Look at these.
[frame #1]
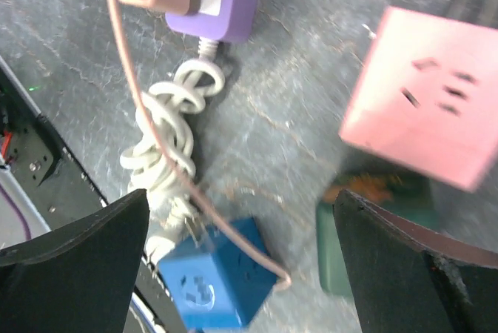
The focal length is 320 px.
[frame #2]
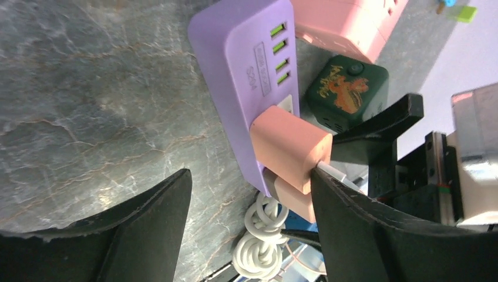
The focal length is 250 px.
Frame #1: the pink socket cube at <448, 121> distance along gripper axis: 0.4 inches
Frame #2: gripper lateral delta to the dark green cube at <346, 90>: right 3.4 inches
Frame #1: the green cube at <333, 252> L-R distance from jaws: right 1.9 inches
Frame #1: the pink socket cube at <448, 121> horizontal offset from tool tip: right 3.3 inches
